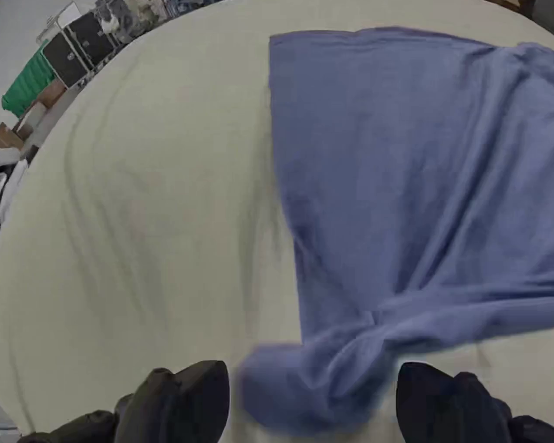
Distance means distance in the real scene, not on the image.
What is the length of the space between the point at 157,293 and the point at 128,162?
196 millimetres

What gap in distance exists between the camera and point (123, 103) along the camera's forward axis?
15.49 inches

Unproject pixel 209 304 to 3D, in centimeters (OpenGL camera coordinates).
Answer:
(-4.9, -5.7, -16.4)

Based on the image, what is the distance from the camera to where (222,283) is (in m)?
0.168

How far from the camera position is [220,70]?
1.079 feet

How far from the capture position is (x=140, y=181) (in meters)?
0.252

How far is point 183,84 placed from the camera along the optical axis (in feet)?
1.123

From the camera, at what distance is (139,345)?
161 mm

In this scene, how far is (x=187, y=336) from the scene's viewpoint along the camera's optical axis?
0.513 feet

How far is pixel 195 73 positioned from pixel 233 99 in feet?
0.495

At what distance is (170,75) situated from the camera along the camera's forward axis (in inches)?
15.17

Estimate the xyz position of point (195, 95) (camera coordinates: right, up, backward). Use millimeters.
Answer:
(-115, 173, -306)

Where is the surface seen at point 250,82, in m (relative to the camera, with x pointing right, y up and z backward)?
(-0.038, 0.173, -0.281)

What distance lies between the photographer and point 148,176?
251 millimetres
